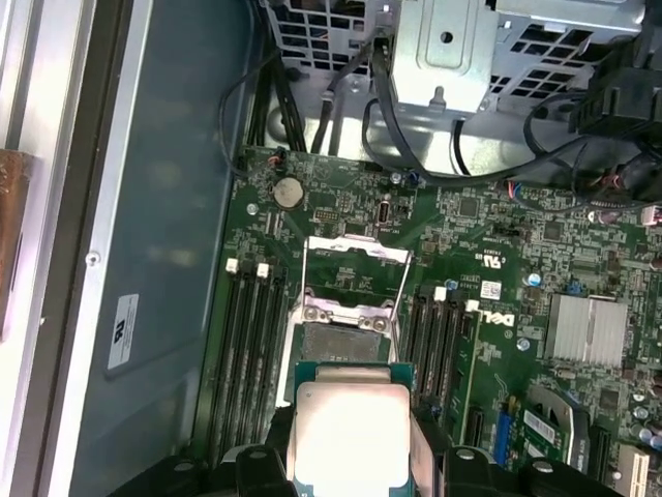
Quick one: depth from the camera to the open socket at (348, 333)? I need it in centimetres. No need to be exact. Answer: ~28 centimetres
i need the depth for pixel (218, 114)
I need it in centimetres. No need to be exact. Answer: ~24 centimetres
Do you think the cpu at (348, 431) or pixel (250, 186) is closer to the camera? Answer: the cpu at (348, 431)
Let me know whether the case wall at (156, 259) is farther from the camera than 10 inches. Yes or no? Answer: no
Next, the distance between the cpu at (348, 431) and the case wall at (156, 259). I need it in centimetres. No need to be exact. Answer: ~12 centimetres
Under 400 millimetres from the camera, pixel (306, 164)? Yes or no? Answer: yes
